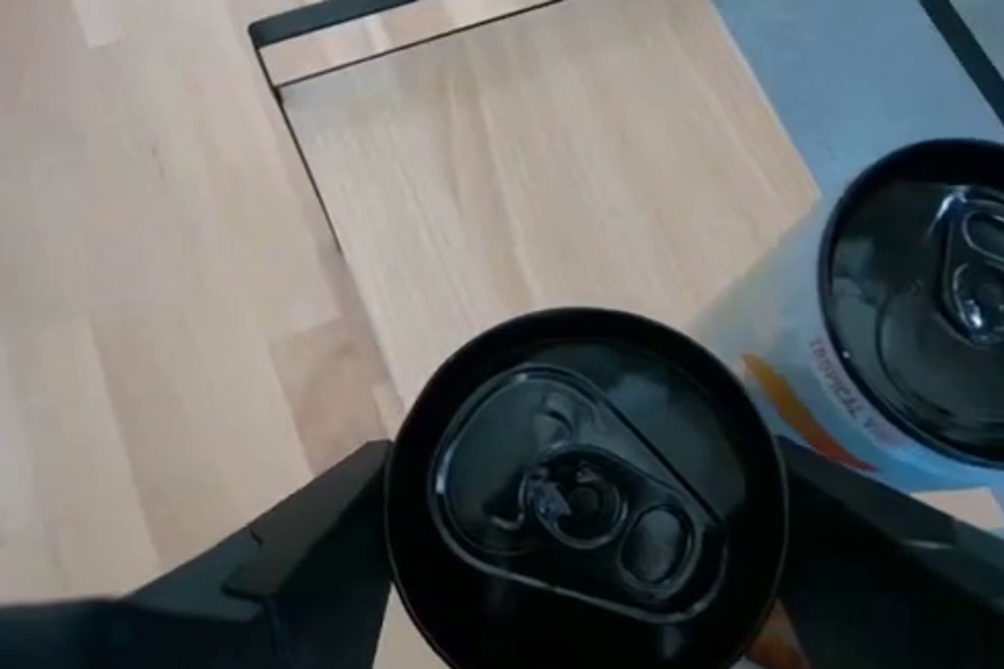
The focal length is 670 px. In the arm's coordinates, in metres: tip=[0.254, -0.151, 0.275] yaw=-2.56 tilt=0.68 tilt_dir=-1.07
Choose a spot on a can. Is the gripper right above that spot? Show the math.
Can: pixel (937, 336)
Going straight down, the gripper lands at: (574, 482)
Gap right in the picture ≈ 0.058 m
Gap up in the picture ≈ 0.022 m
Picture right, in the arm's axes = (cos(yaw), sin(yaw)) = (cos(-2.56), sin(-2.56)) = (-0.836, -0.549)
Picture up, in the arm's axes = (-sin(yaw), cos(yaw)) = (0.549, -0.836)
Move = gap right × picture right + gap up × picture up = 0.058 × (-0.836, -0.549) + 0.022 × (0.549, -0.836) = (-0.036, -0.050) m
Goal = tip + move = (0.254, -0.151) + (-0.036, -0.050) = (0.218, -0.201) m
Length of the move = √((-0.036)² + (-0.050)²) = 0.062 m
Lined up (within 0.02 m)? 0.062 ≥ 0.02, so no
